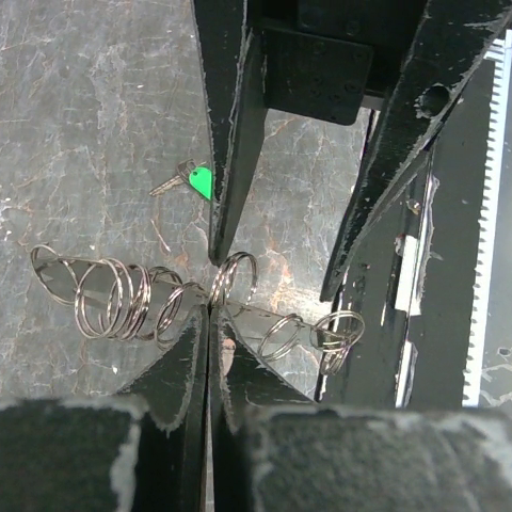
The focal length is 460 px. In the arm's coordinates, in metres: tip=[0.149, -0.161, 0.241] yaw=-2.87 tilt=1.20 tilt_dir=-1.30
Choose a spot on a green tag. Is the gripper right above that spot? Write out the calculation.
Green tag: pixel (200, 178)
Spot straight below the gripper: (210, 370)
Offset right in the image ≈ -0.009 m
Offset up in the image ≈ 0.169 m
Image right, in the arm's axes = (cos(yaw), sin(yaw)) = (cos(-2.87), sin(-2.87)) = (-0.963, -0.268)
Image up, in the arm's axes = (-sin(yaw), cos(yaw)) = (0.268, -0.963)
Move = offset right × image right + offset up × image up = -0.009 × (-0.963, -0.268) + 0.169 × (0.268, -0.963) = (0.054, -0.160) m
Goal = tip + move = (0.149, -0.161) + (0.054, -0.160) = (0.203, -0.321) m
Distance to move = √(0.054² + (-0.160)²) = 0.169 m
Lined up (within 0.02 m)? 0.169 ≥ 0.02, so no
